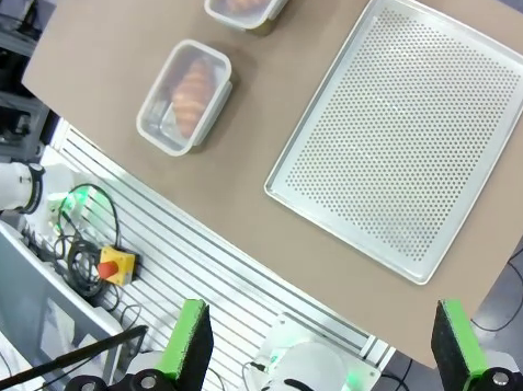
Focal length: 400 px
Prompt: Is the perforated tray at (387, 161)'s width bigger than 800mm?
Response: Nope.

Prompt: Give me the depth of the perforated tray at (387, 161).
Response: 62.1cm.

